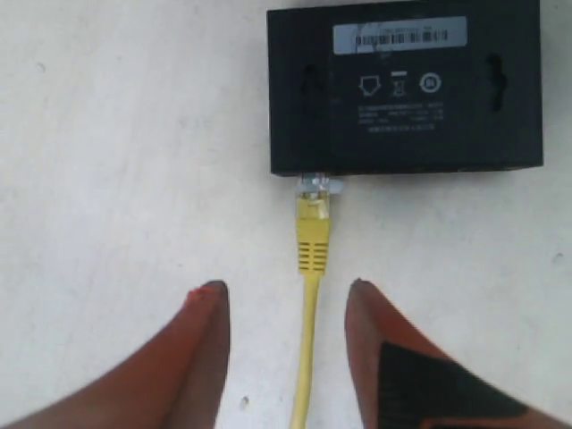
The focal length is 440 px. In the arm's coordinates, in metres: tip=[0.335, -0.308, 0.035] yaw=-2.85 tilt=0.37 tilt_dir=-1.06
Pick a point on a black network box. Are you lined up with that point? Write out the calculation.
Black network box: pixel (402, 87)
Going straight down, the gripper lands at: (298, 281)
Offset right in the image ~ 0.033 m
Offset up in the image ~ 0.064 m
Image right, in the arm's axes = (cos(yaw), sin(yaw)) = (cos(-2.85), sin(-2.85)) = (-0.958, -0.287)
Image up, in the arm's axes = (-sin(yaw), cos(yaw)) = (0.287, -0.958)
Move = offset right * image right + offset up * image up = 0.033 * (-0.958, -0.287) + 0.064 * (0.287, -0.958) = (-0.013, -0.071) m
New position = tip + move = (0.335, -0.308) + (-0.013, -0.071) = (0.322, -0.379) m
Length of the move = sqrt((-0.013)**2 + (-0.071)**2) = 0.072 m
Lined up (within 0.02 m)? 0.072 >= 0.02, so no
